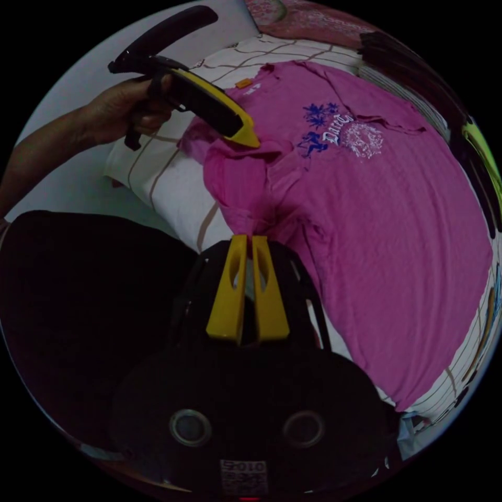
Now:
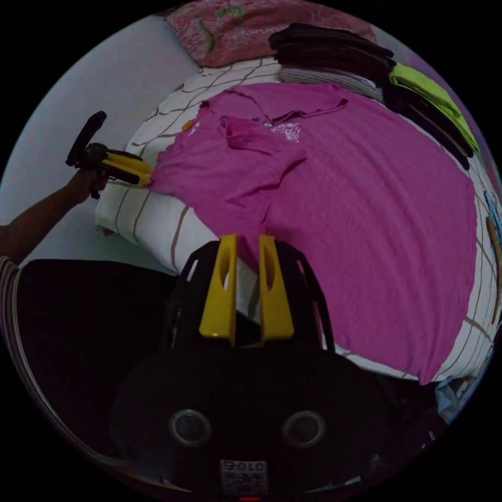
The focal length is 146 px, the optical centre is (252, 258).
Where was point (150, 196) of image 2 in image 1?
[180, 153]
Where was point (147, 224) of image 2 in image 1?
[171, 186]
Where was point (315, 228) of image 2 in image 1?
[379, 257]
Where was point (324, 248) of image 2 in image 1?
[381, 280]
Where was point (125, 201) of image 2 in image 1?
[145, 153]
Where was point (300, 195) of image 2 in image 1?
[374, 216]
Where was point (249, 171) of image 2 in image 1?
[324, 164]
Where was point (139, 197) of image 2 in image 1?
[164, 152]
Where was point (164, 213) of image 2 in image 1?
[198, 179]
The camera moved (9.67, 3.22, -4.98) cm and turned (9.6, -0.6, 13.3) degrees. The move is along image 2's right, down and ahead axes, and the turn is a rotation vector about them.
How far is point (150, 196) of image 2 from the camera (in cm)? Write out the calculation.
Same point in image 1: (180, 153)
Lens distortion: too large to triangulate
Depth by eye ≈ 38.9 cm
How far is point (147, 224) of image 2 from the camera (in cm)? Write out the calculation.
Same point in image 1: (171, 186)
Lens distortion: too large to triangulate
Depth by eye ≈ 37.9 cm
